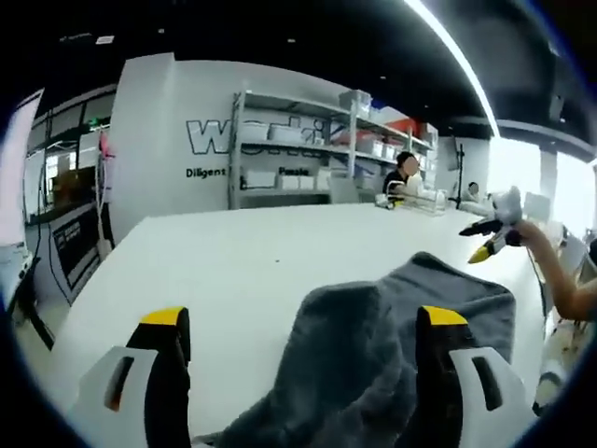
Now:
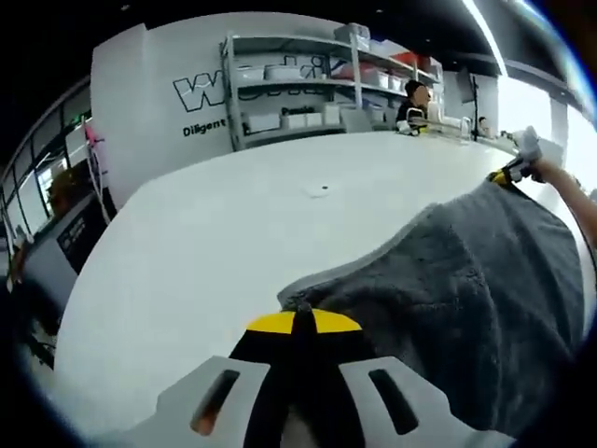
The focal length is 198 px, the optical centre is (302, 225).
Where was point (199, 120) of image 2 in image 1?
[202, 165]
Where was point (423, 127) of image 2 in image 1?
[400, 200]
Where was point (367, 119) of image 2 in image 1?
[354, 188]
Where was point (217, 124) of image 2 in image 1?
[218, 172]
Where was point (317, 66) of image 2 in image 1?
[318, 130]
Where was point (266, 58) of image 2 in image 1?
[273, 116]
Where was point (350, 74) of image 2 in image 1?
[347, 140]
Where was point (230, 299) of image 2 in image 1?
[200, 315]
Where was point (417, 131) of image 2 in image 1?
[392, 204]
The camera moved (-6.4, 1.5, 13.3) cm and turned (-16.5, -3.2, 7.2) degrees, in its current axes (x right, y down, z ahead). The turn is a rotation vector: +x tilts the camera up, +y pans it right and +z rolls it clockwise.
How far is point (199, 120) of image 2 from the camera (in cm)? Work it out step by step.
Same point in image 1: (202, 165)
Lens distortion: too large to triangulate
Depth ≈ 187.2 cm
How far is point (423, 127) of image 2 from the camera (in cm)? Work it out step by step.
Same point in image 1: (400, 200)
Lens distortion: too large to triangulate
Depth ≈ 96.7 cm
